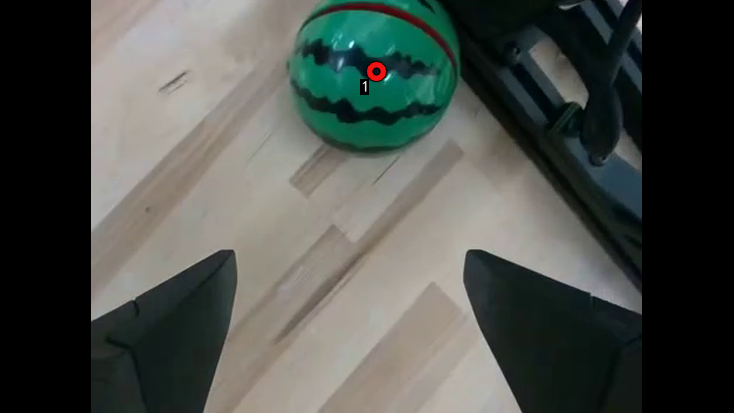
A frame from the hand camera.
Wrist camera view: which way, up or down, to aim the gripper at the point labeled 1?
up
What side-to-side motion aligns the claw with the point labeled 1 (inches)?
0.2 inches right
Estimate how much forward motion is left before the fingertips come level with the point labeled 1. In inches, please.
about 1.1 inches
